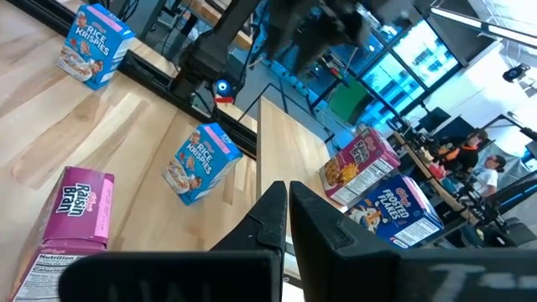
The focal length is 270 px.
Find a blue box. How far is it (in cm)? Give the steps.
Location: (207, 156)
Edges: (182, 146), (219, 180)
Size in pixels = √((219 − 182)² + (180 − 146)²) = 50 px
Actual size ≈ 7.8 cm
Distance from the camera = focal length × actual size / size in pixels = 270 × 7.8 / 50 = 42.1 cm
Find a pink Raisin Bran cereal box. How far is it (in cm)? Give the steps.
Location: (366, 159)
Edges: (324, 189), (385, 140)
Size in pixels = √((385 − 324)² + (189 − 140)²) = 78 px
Actual size ≈ 12.8 cm
Distance from the camera = focal length × actual size / size in pixels = 270 × 12.8 / 78 = 44.3 cm
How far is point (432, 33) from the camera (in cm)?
418.7
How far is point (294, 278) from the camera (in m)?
0.279
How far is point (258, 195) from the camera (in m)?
0.344
